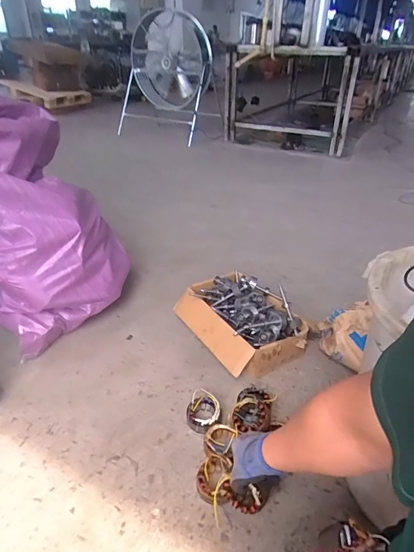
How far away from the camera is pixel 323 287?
1.450 m

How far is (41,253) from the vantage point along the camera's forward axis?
3.369 feet

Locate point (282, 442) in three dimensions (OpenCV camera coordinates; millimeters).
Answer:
(105, 231, 518)

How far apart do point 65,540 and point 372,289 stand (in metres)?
0.729

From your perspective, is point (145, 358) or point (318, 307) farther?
point (318, 307)

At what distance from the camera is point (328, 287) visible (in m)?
1.443

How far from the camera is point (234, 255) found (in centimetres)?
168.6

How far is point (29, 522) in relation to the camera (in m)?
0.735

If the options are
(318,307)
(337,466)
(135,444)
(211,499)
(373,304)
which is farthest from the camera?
(318,307)

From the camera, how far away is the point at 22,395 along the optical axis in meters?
1.005

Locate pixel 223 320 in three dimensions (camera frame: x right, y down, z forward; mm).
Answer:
(49, 133, 1121)

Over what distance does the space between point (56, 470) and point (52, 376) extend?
0.298 meters

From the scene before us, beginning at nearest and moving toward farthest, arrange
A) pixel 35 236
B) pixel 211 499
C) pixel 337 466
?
pixel 337 466, pixel 211 499, pixel 35 236

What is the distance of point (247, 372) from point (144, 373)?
11.57 inches

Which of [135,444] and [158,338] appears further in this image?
[158,338]

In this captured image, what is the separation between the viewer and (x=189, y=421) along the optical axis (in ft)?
2.992

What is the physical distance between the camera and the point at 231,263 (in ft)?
5.441

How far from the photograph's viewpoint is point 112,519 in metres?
0.742

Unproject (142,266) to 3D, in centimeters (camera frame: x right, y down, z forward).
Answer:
(-28.4, -4.2, 164.5)

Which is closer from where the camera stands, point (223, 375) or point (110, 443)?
point (110, 443)

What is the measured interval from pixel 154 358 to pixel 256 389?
323mm

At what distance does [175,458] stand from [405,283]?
24.41 inches

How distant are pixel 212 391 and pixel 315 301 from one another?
596 millimetres
